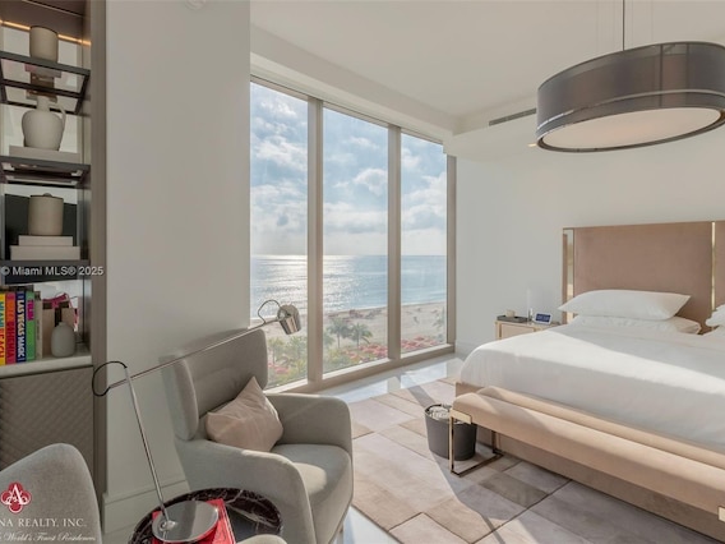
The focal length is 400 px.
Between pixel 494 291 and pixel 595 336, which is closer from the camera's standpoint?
pixel 595 336

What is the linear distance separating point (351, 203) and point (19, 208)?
2777 mm

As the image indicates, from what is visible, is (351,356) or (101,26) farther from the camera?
(351,356)

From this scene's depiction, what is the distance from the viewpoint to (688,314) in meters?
3.36

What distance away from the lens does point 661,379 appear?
1977 millimetres

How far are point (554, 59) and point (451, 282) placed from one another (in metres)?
2.70

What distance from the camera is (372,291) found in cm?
436

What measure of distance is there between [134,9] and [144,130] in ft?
1.79

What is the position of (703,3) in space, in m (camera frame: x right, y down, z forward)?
(2.26, -1.79, 2.75)

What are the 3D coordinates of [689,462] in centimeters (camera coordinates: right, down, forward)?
(130, 76, 165)

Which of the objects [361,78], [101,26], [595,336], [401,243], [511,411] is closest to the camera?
[101,26]

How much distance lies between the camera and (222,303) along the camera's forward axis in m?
2.11

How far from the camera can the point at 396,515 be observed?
6.45 ft

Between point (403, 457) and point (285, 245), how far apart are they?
6.48ft

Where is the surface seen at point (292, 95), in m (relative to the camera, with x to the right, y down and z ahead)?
(-0.63, -1.59, 3.59)

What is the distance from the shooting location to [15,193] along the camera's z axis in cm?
182

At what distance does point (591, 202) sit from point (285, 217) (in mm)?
2980

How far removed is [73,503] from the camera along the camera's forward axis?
0.86m

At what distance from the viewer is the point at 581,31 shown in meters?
3.05

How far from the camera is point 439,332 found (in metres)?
5.20

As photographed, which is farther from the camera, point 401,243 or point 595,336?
point 401,243

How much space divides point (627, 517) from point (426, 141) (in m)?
4.15

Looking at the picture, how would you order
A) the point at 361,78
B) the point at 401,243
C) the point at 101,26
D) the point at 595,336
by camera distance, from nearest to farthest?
1. the point at 101,26
2. the point at 595,336
3. the point at 361,78
4. the point at 401,243
